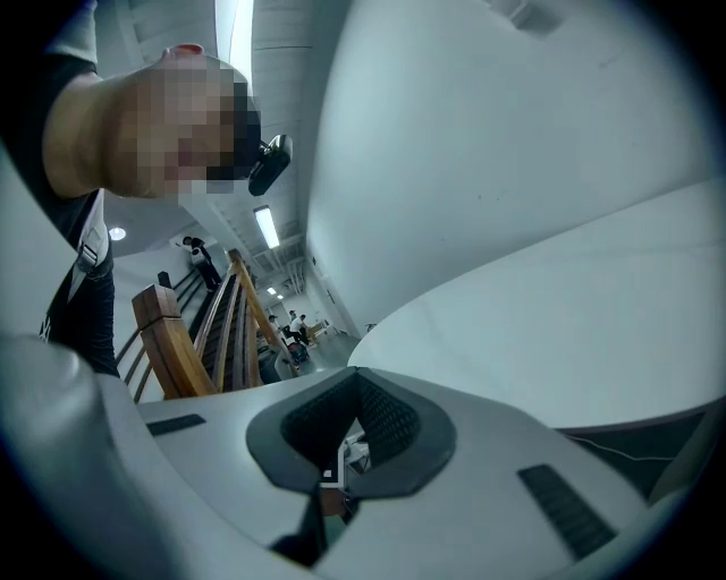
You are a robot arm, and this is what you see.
which is deeper the surface at (270, 343) or the surface at (307, 130)
Tell me briefly.
The surface at (270, 343) is further.
Say the depth of the surface at (453, 346). Answer in meters. Tell me briefly.
I'd estimate 0.23 metres.
depth from camera for the surface at (374, 267)
Answer in meters. Tell me briefly.
The depth is 1.44 metres.
From the camera's viewpoint, is the surface at (280, 242) closer in than the surface at (244, 201)? Reply YES or NO.
NO
What is the distance between the camera and the surface at (230, 225) (meters)? Tell me briefly.
About 2.13 metres.
